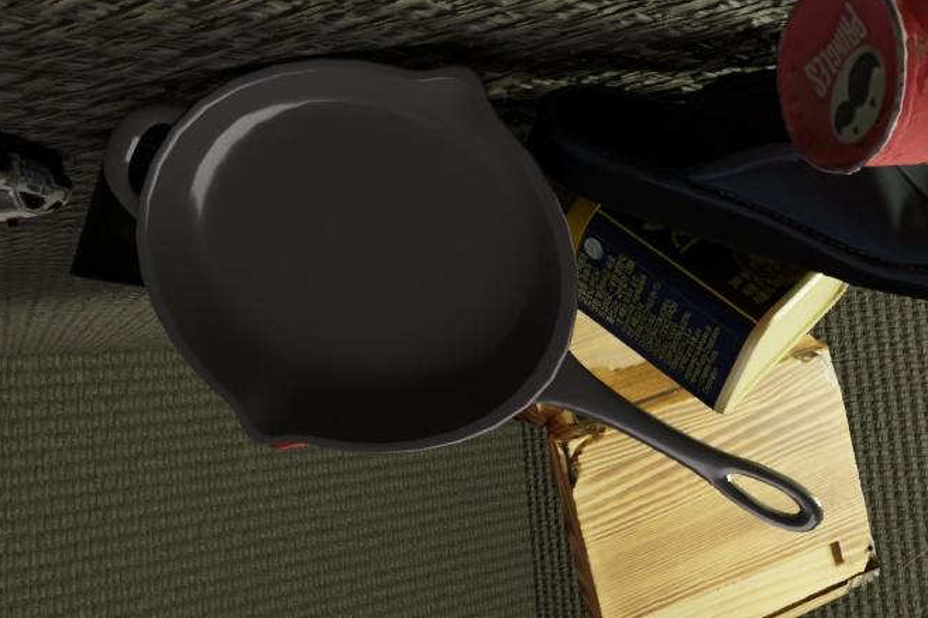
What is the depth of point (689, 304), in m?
0.59
